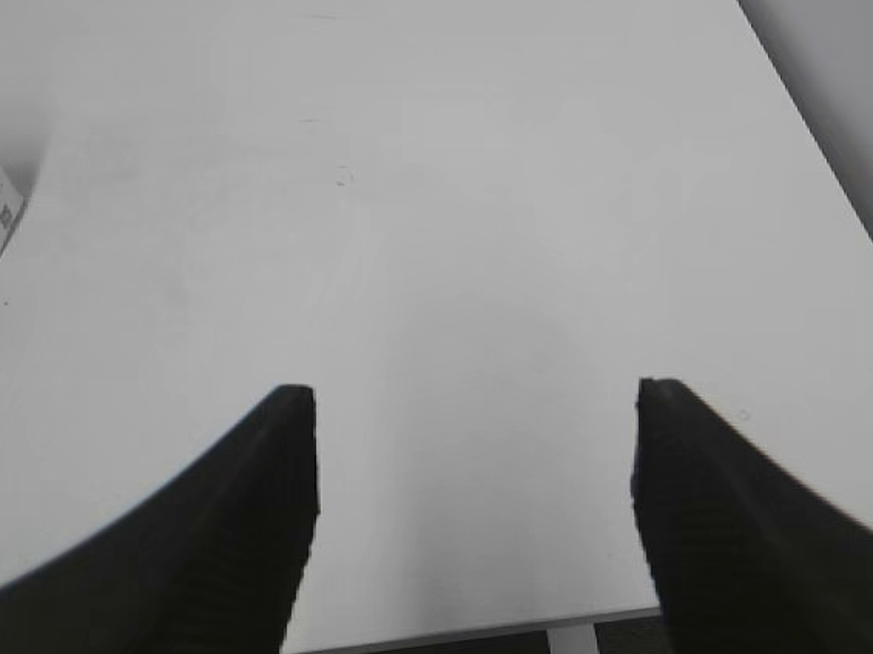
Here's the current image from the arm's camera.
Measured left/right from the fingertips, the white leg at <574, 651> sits 4.2 cm to the right.
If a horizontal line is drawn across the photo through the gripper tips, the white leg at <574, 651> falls below it.
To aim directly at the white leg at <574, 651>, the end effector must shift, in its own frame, down.
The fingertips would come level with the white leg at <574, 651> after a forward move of 13.3 cm.
